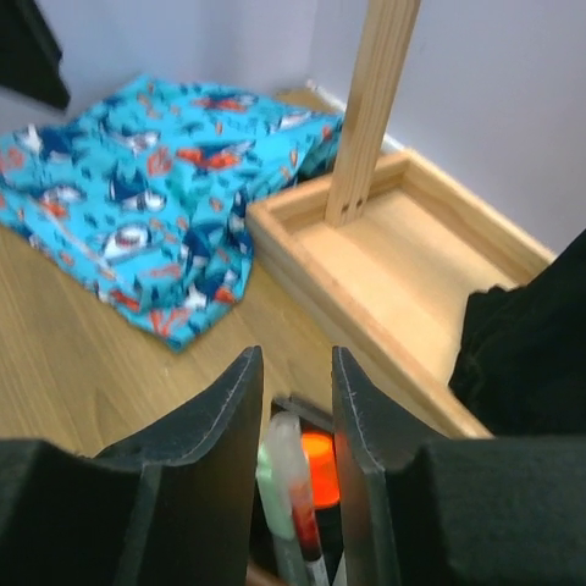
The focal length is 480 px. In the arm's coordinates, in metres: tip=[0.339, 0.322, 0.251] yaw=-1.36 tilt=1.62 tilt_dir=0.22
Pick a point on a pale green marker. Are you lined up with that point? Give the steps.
Pale green marker: pixel (292, 568)
Spot straight below the gripper: (279, 444)
Error right in the picture ~ 0.013 m
Error up in the picture ~ -0.029 m
Picture right, in the arm's axes = (cos(yaw), sin(yaw)) = (cos(-1.36), sin(-1.36)) = (0.209, -0.978)
Picture up, in the arm's axes = (-sin(yaw), cos(yaw)) = (0.978, 0.209)
Move = error right * picture right + error up * picture up = 0.013 * (0.209, -0.978) + (-0.029) * (0.978, 0.209) = (-0.026, -0.019) m
New position = tip + move = (0.339, 0.322) + (-0.026, -0.019) = (0.313, 0.303) m
Length of the move = sqrt((-0.026)**2 + (-0.019)**2) = 0.032 m
Lined up (within 0.02 m)? 0.032 >= 0.02, so no
